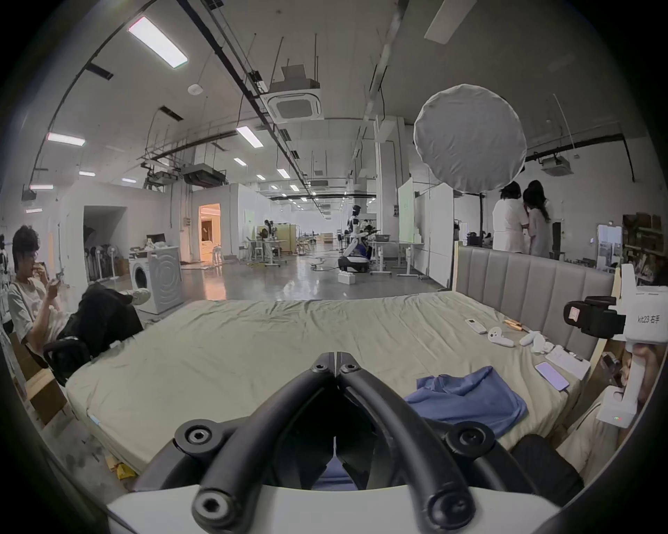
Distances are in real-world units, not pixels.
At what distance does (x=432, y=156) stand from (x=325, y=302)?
1.310m

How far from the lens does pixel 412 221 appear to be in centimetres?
399.3

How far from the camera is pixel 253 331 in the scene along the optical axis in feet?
2.737

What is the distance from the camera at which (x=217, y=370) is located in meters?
0.529

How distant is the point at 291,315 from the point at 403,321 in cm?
57.7

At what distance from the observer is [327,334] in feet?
2.682

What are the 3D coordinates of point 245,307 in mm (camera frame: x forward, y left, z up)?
(1127, 548, -242)

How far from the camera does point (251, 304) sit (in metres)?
1.178

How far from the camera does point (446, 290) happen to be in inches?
111.06

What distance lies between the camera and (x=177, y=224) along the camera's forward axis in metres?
5.808

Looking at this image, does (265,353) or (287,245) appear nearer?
(265,353)

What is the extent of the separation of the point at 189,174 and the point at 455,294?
774.1 cm

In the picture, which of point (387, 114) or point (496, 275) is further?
point (387, 114)

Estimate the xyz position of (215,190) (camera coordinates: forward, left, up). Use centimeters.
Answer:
(645.8, 461.9, 302.4)

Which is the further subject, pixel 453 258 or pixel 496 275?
pixel 453 258

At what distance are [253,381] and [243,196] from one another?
7767 millimetres

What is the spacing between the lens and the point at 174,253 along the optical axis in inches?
84.76

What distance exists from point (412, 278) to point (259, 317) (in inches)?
137.60

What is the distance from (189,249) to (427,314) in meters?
8.280

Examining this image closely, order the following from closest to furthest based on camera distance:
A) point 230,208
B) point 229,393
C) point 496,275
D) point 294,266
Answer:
1. point 229,393
2. point 496,275
3. point 294,266
4. point 230,208

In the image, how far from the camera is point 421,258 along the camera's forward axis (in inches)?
159.33

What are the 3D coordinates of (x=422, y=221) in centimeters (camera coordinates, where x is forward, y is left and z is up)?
(388.1, -188.6, 97.8)

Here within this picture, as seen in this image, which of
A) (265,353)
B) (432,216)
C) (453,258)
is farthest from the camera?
(432,216)
